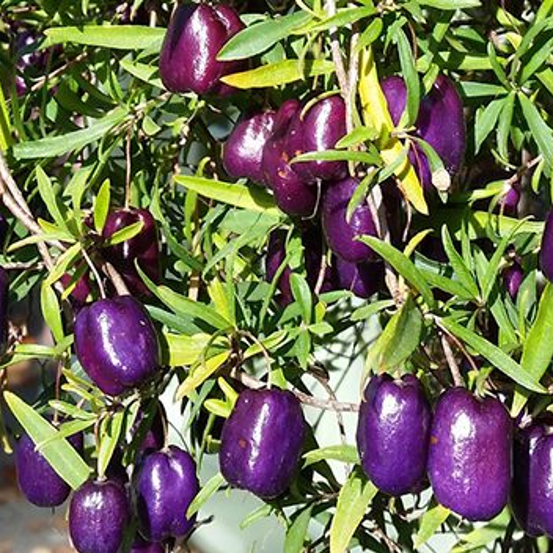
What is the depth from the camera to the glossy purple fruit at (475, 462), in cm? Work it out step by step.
Edge pixels: (475, 393), (464, 519)
Real size across the view ≈ 2.0 cm
Size in the image = √((475 − 464)² + (519 − 393)²) = 126 px
Focal length ≈ 1550 px
Distance from the camera = focal length × real size ÷ size in the image = 1550 × 2.0 ÷ 126 = 24.6 cm
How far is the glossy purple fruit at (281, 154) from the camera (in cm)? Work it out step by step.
Edge pixels: (284, 103), (306, 218)
Real size across the view ≈ 2.0 cm
Size in the image = √((306 − 284)² + (218 − 103)²) = 117 px
Distance from the camera = focal length × real size ÷ size in the image = 1550 × 2.0 ÷ 117 = 26.5 cm
